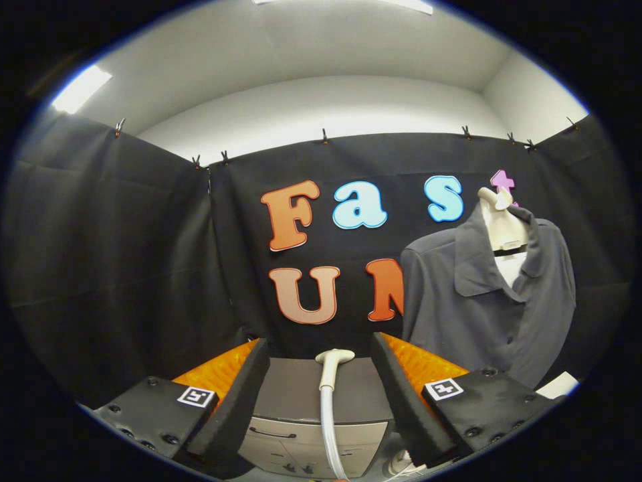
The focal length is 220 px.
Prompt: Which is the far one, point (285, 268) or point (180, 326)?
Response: Point (285, 268).

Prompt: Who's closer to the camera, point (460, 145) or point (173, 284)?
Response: Point (173, 284).

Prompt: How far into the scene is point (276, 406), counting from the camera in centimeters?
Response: About 37.2 cm.

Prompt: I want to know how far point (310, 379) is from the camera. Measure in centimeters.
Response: About 50.2 cm.

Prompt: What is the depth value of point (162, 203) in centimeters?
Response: About 77.2 cm.

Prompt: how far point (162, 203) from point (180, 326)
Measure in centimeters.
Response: About 62.6 cm.

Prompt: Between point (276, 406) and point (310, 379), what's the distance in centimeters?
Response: About 15.2 cm.

